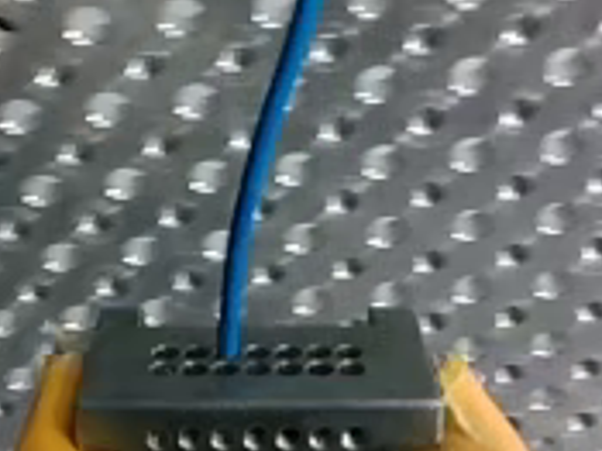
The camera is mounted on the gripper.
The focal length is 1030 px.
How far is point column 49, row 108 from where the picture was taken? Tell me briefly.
Point column 49, row 108 is at a depth of 22.8 cm.
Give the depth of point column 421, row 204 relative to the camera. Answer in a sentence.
The distance between the camera and point column 421, row 204 comes out to 24.7 cm.
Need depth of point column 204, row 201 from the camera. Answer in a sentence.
Point column 204, row 201 appears at a camera distance of 24.4 cm.
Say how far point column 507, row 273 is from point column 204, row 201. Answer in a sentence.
The Euclidean distance from point column 507, row 273 to point column 204, row 201 measures 7.7 cm.
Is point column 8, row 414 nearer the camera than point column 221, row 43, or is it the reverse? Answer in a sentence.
Of point column 8, row 414 and point column 221, row 43, the lower depth value goes to point column 221, row 43.
